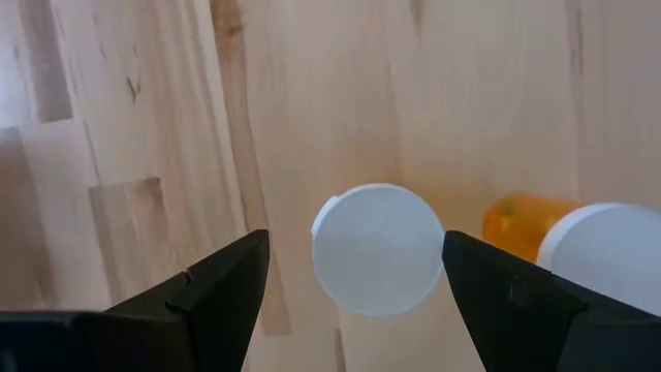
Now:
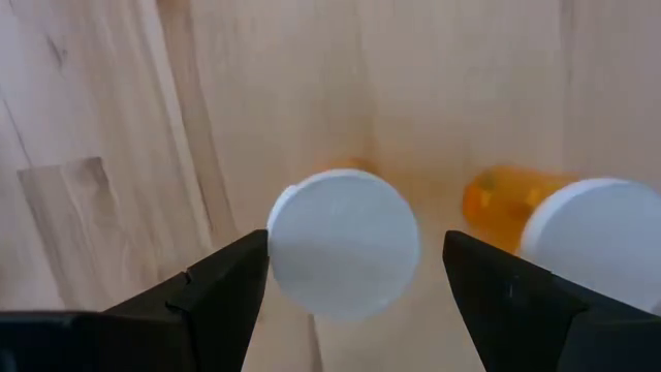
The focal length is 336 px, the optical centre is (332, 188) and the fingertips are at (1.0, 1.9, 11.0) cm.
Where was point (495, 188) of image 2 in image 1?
[514, 214]
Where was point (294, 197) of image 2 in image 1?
[336, 206]
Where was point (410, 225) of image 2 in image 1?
[438, 237]
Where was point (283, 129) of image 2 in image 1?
[319, 157]
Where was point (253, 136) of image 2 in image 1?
[292, 162]
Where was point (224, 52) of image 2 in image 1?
[272, 91]
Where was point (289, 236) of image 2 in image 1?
[332, 244]
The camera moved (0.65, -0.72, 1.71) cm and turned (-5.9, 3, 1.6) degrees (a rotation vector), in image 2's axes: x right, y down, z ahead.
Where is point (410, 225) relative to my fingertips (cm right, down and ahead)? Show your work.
In image 1: (438, 237)
Lens distortion: small
Corrected for the turn = (438, 237) rotated by (5.9, -3, -1.6) degrees = (419, 199)
Disparity in y = 199 - 225 = -26 px
Pixels from centre = 199 - 188 = 11 px
Depth = (focal length × move down - pixels from centre × move ahead) / disparity = (336 × (-0.72) - 11 × 1.71) / (-26) = (-241.92 - 18.81) / (-26) = -260.73 / (-26) = 10.0 cm
Right of the camera = (x - centre x) × depth / focal length = (410 - 332) × 10.0 / 336 = 2.3 cm
Down from the camera = (y - centre y) × depth / focal length = (225 - 188) × 10.0 / 336 = 1.1 cm
From the fingertips = (right, down, depth) - fingertips = (2.3, 1.1, 10.0) - (1.0, 1.9, 11.0) = (1.3, -0.8, -1.0) cm
If I closed now, would that point be between the fingertips? maybe
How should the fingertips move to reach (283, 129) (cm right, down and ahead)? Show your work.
In image 1: (319, 157)
Lens distortion: small
Corrected for the turn = (319, 157) rotated by (5.9, -3, -1.6) degrees = (300, 122)
Disparity in x = 300 - 283 = 17 px
Pixels from centre = 300 - 332 = -32 px
Depth = (focal length × move right - pixels from centre × move ahead) / disparity = (336 × 0.65 - (-32) × 1.71) / 17 = (218.4 - (-54.72)) / 17 = 273.12 / 17 = 16.1 cm
Right of the camera = (x - centre x) × depth / focal length = (283 - 332) × 16.1 / 336 = -2.3 cm
Down from the camera = (y - centre y) × depth / focal length = (129 - 188) × 16.1 / 336 = -2.8 cm
From the fingertips = (right, down, depth) - fingertips = (-2.3, -2.8, 16.1) - (1.0, 1.9, 11.0) = (-3.3, -4.7, 5.1) cm
If I closed now, would that point be between the fingertips? no
